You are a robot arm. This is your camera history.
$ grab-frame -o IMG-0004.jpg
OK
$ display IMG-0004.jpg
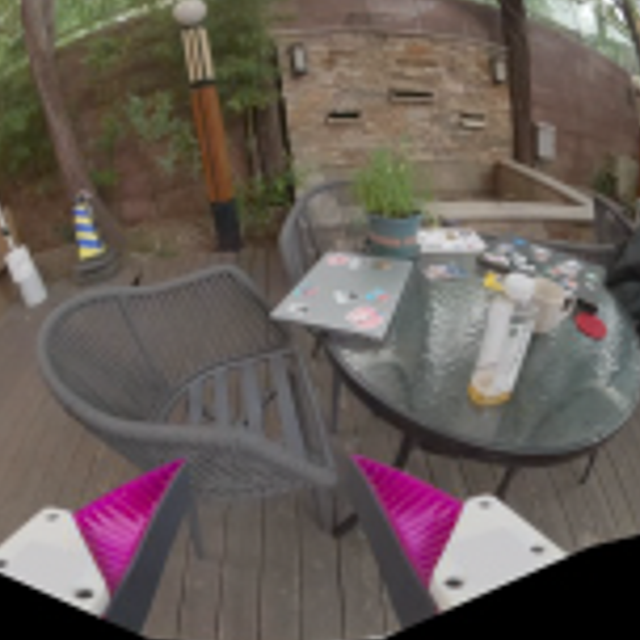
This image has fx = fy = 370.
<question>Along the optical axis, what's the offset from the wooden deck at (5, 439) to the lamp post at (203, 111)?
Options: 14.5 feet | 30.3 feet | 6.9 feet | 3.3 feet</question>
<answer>3.3 feet</answer>
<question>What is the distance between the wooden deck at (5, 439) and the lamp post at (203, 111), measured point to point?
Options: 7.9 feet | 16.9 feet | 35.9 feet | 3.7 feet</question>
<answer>7.9 feet</answer>
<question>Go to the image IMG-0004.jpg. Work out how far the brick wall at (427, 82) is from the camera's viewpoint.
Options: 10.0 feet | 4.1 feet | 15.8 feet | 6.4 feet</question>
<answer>10.0 feet</answer>
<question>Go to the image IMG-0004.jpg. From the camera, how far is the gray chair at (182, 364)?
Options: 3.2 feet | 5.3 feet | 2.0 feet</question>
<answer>3.2 feet</answer>
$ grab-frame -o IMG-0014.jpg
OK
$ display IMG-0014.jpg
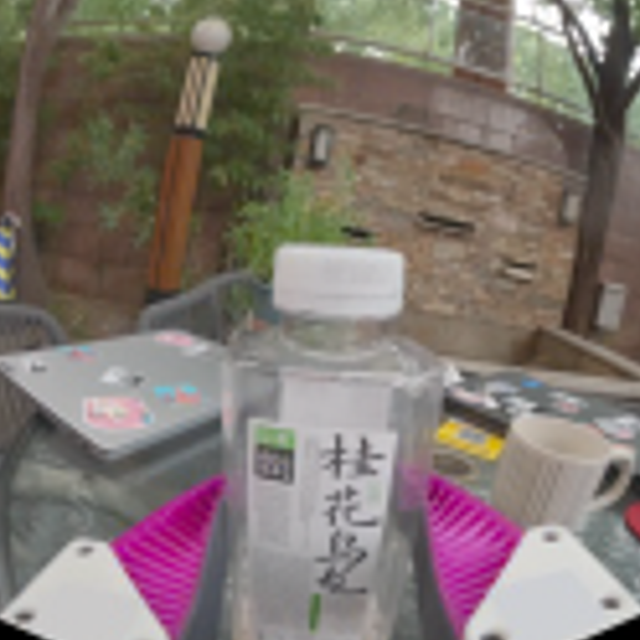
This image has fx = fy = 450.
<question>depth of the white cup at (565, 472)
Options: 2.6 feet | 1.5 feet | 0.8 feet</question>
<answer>0.8 feet</answer>
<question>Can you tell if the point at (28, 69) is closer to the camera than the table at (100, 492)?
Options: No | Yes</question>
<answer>No</answer>
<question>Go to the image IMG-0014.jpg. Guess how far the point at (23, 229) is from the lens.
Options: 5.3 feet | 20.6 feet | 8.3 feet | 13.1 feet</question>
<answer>8.3 feet</answer>
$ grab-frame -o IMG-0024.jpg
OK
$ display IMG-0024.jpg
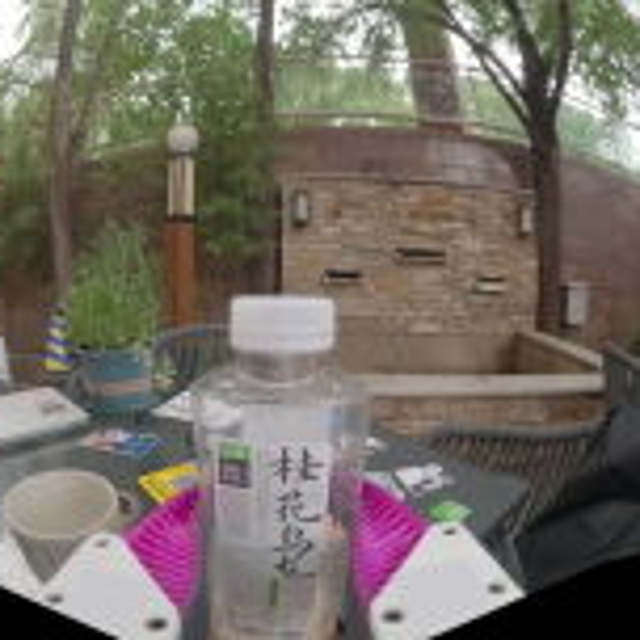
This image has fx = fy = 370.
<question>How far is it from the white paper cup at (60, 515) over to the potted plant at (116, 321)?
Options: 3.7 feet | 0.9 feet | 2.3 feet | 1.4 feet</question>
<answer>1.4 feet</answer>
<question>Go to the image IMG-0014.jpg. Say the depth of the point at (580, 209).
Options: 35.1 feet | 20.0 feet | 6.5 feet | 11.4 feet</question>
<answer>11.4 feet</answer>
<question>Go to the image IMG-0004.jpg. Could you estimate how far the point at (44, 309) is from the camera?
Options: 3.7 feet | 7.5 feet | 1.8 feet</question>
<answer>7.5 feet</answer>
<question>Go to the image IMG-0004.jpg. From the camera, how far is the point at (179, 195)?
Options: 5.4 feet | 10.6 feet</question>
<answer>10.6 feet</answer>
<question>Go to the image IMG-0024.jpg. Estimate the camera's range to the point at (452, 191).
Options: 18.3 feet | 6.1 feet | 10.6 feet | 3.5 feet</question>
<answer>10.6 feet</answer>
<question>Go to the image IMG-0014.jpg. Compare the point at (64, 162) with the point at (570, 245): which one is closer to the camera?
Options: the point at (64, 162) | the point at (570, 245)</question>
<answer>the point at (64, 162)</answer>
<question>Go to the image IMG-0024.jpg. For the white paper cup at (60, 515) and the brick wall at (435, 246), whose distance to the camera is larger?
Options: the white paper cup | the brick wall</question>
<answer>the brick wall</answer>
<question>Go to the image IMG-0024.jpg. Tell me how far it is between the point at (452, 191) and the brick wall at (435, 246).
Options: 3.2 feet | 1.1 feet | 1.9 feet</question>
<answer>1.9 feet</answer>
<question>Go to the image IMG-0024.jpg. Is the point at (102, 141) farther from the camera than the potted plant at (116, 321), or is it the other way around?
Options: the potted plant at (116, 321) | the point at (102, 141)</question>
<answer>the point at (102, 141)</answer>
